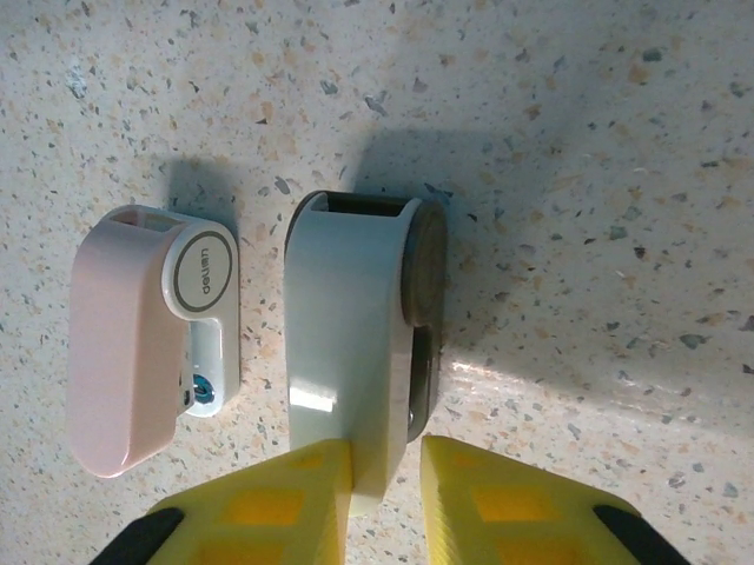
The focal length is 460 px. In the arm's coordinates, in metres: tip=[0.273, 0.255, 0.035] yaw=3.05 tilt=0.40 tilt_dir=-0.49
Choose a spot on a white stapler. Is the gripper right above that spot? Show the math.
White stapler: pixel (346, 341)
Spot straight below the gripper: (385, 458)
Offset right in the picture ≈ -0.006 m
Offset up in the picture ≈ 0.026 m
Picture right, in the arm's axes = (cos(yaw), sin(yaw)) = (cos(3.05), sin(3.05)) = (-0.996, 0.091)
Picture up, in the arm's axes = (-sin(yaw), cos(yaw)) = (-0.091, -0.996)
Move = offset right * picture right + offset up * picture up = -0.006 * (-0.996, 0.091) + 0.026 * (-0.091, -0.996) = (0.004, -0.026) m
Target = tip + move = (0.273, 0.255) + (0.004, -0.026) = (0.277, 0.229) m
Length of the move = sqrt(0.004^2 + (-0.026)^2) = 0.026 m
Lined up (within 0.02 m)? 0.026 >= 0.02, so no
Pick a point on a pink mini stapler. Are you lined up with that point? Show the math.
Pink mini stapler: pixel (124, 353)
Spot straight below the gripper: (385, 458)
Offset right in the picture ≈ -0.062 m
Offset up in the picture ≈ 0.015 m
Picture right, in the arm's axes = (cos(yaw), sin(yaw)) = (cos(3.05), sin(3.05)) = (-0.996, 0.091)
Picture up, in the arm's axes = (-sin(yaw), cos(yaw)) = (-0.091, -0.996)
Move = offset right * picture right + offset up * picture up = -0.062 * (-0.996, 0.091) + 0.015 * (-0.091, -0.996) = (0.060, -0.021) m
Target = tip + move = (0.273, 0.255) + (0.060, -0.021) = (0.333, 0.234) m
Length of the move = sqrt(0.060^2 + (-0.021)^2) = 0.064 m
Lined up (within 0.02 m)? 0.064 >= 0.02, so no
